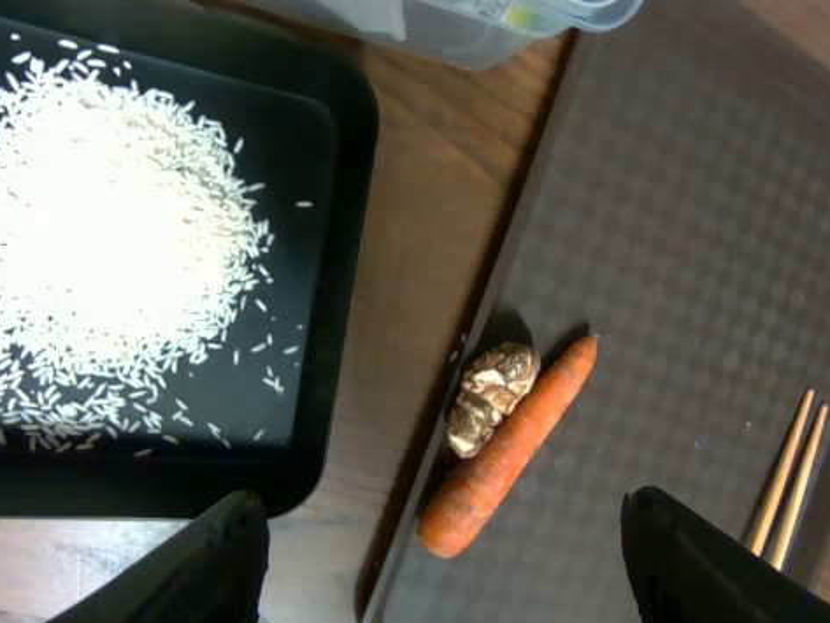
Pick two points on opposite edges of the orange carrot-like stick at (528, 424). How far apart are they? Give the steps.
True size: about 13.4 cm
Edges: (428, 550), (597, 339)
Apparent size = sqrt((597 - 428)^2 + (550 - 339)^2) = 270 px
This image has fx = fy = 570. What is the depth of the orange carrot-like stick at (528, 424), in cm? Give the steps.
Distance from the camera = focal length * true size / apparent size = 570 * 13.4 / 270 = 28.3 cm
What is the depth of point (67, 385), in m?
0.232
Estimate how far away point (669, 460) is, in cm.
34.1
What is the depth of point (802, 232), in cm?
35.8
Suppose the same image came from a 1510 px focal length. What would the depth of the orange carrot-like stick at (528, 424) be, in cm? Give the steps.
Distance from the camera = focal length * true size / apparent size = 1510 * 13.4 / 270 = 74.9 cm
